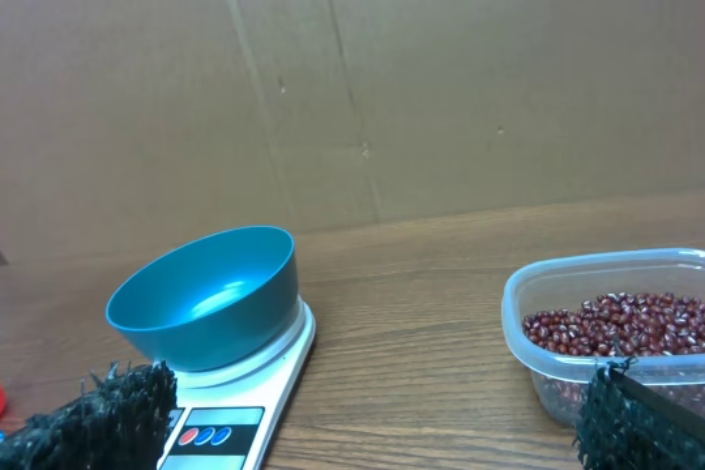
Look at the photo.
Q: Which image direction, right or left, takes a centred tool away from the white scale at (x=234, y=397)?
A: right
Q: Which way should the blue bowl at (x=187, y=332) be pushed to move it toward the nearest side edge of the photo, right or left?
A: left
